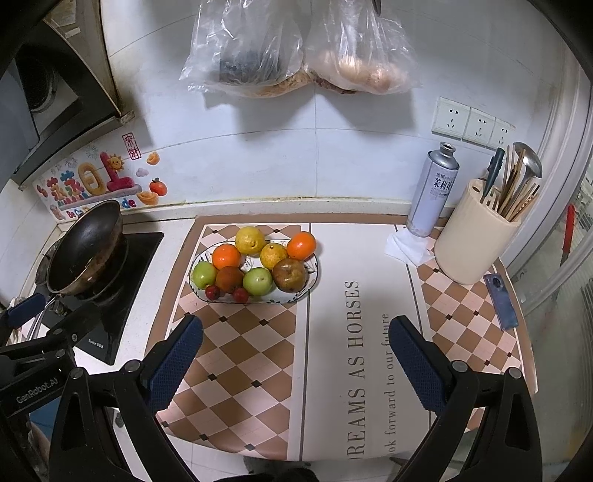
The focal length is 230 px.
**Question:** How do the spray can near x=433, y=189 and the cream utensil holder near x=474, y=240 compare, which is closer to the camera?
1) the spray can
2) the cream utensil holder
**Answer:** 2

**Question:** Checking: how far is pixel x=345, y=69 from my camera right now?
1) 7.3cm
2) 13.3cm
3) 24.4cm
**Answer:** 3

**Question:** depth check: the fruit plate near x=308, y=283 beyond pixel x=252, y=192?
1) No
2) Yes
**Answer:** 1

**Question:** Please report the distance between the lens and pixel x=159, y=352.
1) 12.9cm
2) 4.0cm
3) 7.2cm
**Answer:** 3

